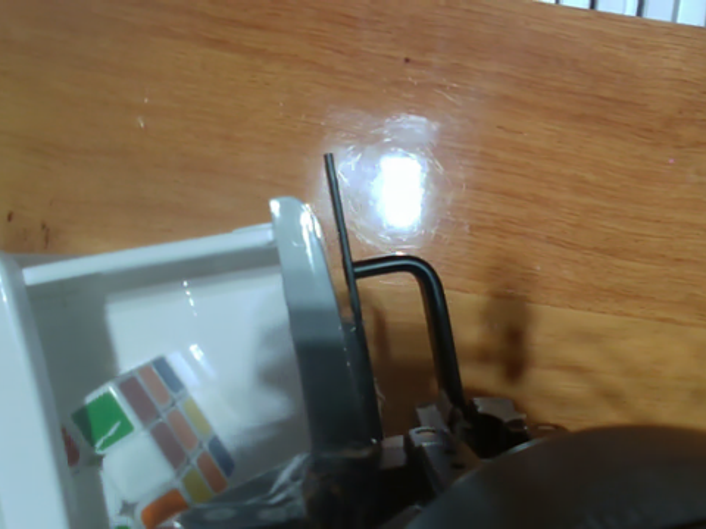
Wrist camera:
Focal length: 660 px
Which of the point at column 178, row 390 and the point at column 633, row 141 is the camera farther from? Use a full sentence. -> Of the point at column 178, row 390 and the point at column 633, row 141, the more remote from the camera is the point at column 633, row 141.
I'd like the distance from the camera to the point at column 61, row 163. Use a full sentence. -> The scene depth at the point at column 61, row 163 is 14.4 inches.
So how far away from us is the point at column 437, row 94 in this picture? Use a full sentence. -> The z-distance from the camera to the point at column 437, row 94 is 14.6 inches.
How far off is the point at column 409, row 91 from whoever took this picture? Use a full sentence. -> As far as I can tell, the point at column 409, row 91 is 14.5 inches from the camera.
